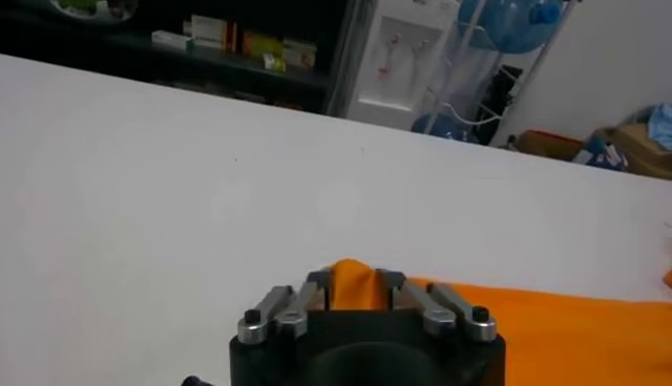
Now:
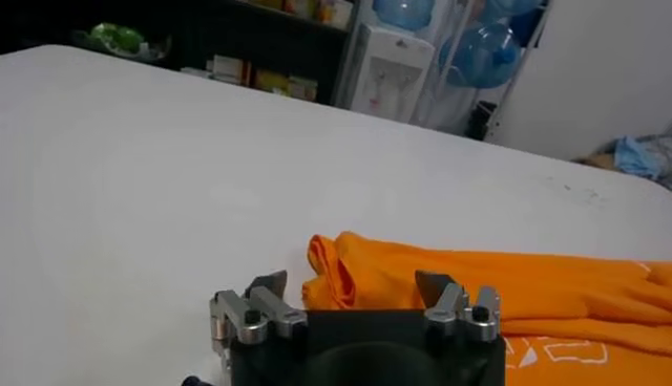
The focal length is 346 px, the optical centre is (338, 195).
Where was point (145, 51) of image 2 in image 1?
[104, 11]
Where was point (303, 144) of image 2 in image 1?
[316, 223]
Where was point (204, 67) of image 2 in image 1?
[180, 30]
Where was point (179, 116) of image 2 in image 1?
[88, 188]
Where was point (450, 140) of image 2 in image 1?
[521, 164]
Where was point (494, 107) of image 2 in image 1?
[519, 73]
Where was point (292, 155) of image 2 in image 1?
[298, 262]
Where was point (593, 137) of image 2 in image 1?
[625, 105]
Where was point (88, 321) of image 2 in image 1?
out of view
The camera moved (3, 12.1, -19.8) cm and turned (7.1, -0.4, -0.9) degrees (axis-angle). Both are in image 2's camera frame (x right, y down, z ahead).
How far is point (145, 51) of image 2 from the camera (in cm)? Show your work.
Match in image 1: (104, 11)
Lens distortion: small
Corrected for the turn = (104, 11) rotated by (-7.1, 0.4, 0.9) degrees = (123, 60)
Shift in x = 123 − 145 = -22 px
Pixels from centre = 123 − 338 = -215 px
Depth = (focal length × move right − pixels from centre × move ahead) ÷ shift = (346 × 3 − (-215) × (-19.8)) ÷ (-22) = (1038 − 4257) ÷ (-22) = -3219 ÷ (-22) = 146.3 cm
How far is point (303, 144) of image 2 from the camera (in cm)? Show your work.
Match in image 1: (316, 223)
Lens distortion: small
Corrected for the turn = (316, 223) rotated by (-7.1, 0.4, 0.9) degrees = (317, 266)
Shift in y = 266 − 144 = 122 px
Pixels from centre = 266 − 195 = 71 px
Depth = (focal length × move down − pixels from centre × move ahead) ÷ shift = (346 × 12.1 − 71 × (-19.8)) ÷ 122 = (4186.6 − (-1405.8)) ÷ 122 = 5592.4 ÷ 122 = 45.8 cm
